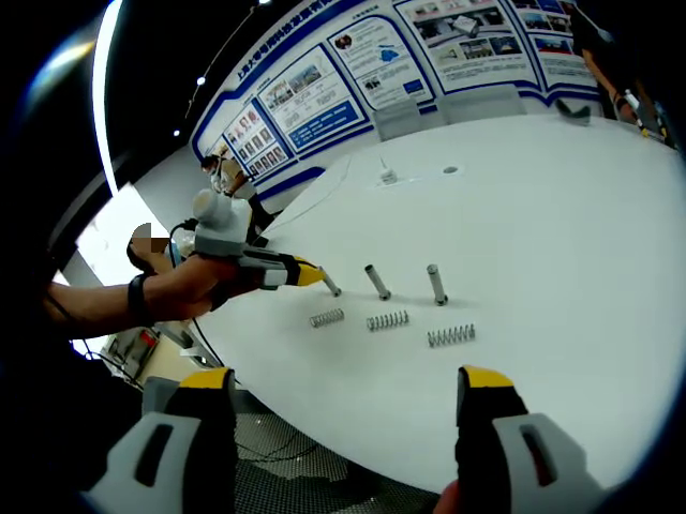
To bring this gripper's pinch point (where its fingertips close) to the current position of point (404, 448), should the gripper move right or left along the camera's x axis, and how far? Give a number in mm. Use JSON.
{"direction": "right", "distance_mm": 48}

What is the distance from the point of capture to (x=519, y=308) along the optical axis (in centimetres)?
18.9

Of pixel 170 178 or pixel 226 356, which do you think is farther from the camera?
pixel 170 178

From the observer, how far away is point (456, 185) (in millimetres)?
422

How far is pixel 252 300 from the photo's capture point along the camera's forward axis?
489mm

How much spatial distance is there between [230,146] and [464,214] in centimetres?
393.4

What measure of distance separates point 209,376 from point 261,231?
2644 millimetres

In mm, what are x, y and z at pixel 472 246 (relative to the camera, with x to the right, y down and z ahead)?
(179, -27, 288)

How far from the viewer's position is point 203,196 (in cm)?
19.9

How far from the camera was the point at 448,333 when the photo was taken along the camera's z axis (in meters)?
0.213

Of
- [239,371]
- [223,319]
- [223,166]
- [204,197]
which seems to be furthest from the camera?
[223,166]

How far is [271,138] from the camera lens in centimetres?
265.1

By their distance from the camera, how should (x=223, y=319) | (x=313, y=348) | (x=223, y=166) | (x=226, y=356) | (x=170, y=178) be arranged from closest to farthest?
(x=313, y=348) < (x=226, y=356) < (x=223, y=319) < (x=223, y=166) < (x=170, y=178)

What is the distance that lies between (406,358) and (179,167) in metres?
5.172

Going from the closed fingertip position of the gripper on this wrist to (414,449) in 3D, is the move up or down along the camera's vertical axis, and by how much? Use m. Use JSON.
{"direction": "down", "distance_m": 0.103}

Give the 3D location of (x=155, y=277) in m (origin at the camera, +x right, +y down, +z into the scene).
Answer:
(-0.215, 0.014, 0.185)

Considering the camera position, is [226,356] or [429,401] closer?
[429,401]

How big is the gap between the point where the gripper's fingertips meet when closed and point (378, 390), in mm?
114

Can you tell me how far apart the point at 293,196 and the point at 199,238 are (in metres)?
3.420

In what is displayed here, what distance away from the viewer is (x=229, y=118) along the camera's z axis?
2567mm

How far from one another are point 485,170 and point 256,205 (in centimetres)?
239.8

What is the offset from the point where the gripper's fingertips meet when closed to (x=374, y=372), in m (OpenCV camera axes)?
(0.026, 0.057, 0.104)

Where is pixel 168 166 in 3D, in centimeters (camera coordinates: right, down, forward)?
(-362.9, -201.9, 317.2)

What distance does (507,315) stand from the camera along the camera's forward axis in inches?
7.60

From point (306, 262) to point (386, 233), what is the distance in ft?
0.566

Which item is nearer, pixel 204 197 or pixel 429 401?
pixel 429 401

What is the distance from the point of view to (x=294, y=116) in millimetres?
2259
